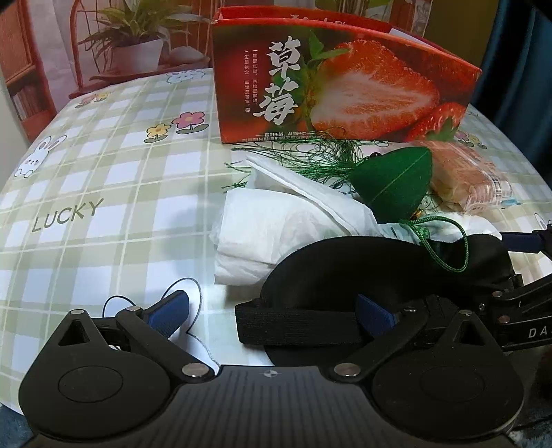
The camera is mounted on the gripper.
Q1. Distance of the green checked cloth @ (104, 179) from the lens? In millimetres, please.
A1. approximately 216 millimetres

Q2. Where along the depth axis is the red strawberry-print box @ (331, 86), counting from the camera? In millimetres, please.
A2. approximately 204 millimetres

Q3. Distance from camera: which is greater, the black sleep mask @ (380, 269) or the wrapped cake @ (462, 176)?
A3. the wrapped cake

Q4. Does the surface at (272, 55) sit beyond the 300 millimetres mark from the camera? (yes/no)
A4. no

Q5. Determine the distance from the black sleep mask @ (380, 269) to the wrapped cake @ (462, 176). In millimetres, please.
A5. approximately 134 millimetres

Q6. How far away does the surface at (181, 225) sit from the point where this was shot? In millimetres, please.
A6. approximately 186 millimetres

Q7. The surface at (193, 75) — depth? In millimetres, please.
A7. approximately 384 millimetres

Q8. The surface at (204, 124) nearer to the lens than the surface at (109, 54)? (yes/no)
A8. yes

